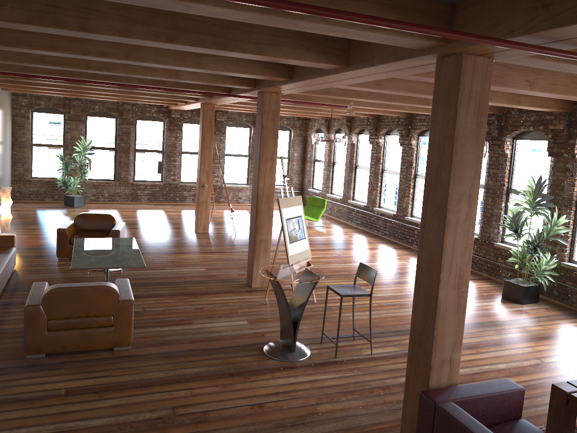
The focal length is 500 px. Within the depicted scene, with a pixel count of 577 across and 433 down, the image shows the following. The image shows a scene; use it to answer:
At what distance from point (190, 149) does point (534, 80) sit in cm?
1254

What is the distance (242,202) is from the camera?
17.4 m

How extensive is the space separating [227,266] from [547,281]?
17.9 ft

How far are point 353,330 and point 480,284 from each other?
3767mm

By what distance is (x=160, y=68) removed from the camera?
701 cm

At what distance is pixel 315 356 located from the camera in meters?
5.58

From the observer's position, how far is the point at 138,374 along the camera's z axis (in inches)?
193

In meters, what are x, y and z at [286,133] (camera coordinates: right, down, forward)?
(-0.07, -2.15, 17.87)

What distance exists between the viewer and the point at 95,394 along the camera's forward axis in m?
4.49

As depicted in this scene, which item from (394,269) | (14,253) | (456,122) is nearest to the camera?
(456,122)

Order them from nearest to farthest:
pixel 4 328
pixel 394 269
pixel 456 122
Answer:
1. pixel 456 122
2. pixel 4 328
3. pixel 394 269

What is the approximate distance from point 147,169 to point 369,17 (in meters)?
14.6

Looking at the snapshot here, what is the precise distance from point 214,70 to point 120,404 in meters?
3.64

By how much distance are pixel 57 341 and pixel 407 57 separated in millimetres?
4379

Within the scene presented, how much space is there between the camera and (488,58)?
143 inches

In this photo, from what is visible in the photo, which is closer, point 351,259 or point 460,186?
point 460,186

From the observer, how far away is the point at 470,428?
10.7 feet

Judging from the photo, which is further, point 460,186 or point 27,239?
point 27,239

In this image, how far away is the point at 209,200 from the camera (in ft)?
39.4

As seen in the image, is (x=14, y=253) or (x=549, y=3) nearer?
(x=549, y=3)

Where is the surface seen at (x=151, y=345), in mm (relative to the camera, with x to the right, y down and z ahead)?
(-1529, 1699, 5585)

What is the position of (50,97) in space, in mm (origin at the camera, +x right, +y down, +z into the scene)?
(-7025, -2826, 14765)

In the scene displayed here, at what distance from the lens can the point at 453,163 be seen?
3.63m
